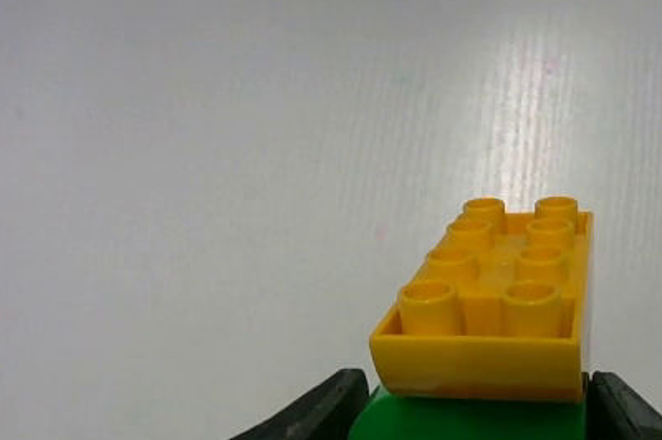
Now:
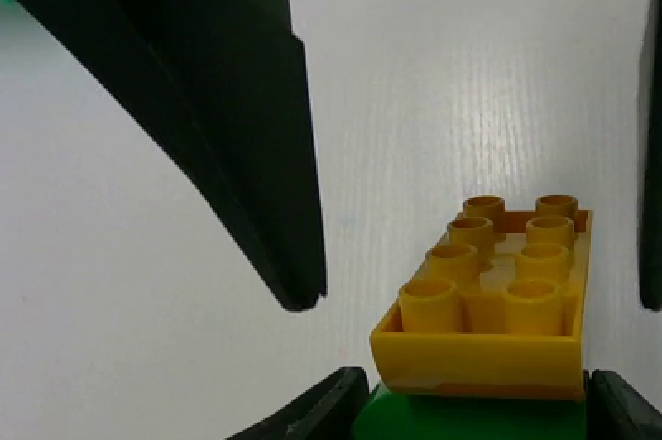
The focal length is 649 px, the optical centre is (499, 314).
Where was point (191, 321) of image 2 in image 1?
[209, 171]
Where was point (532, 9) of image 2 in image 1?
out of view
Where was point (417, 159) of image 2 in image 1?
[494, 18]
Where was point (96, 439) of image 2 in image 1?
[93, 288]
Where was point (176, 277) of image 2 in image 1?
[196, 116]
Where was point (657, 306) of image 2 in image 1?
moved
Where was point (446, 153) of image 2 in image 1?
[528, 15]
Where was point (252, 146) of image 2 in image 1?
moved
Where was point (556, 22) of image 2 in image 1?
out of view
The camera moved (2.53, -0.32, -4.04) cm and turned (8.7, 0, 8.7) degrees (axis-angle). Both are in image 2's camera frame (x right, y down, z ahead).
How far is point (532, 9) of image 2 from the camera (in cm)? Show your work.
Same point in image 1: out of view, so can't triangulate
Depth by eye ≈ 36.8 cm
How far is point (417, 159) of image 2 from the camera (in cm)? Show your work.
Same point in image 1: (494, 18)
Lens distortion: small
With the camera's turn undone = (494, 18) rotated by (-8.7, 0, -8.7) degrees = (459, 134)
Disparity in x = 459 − 417 = 42 px
Pixels from centre = 459 − 499 = -40 px
Depth = (focal length × move right − pixels from centre × move ahead) / disparity = (649 × 2.53 − (-40) × (-4.04)) / 42 = (1641.97 − 161.6) / 42 = 1480.37 / 42 = 35.2 cm
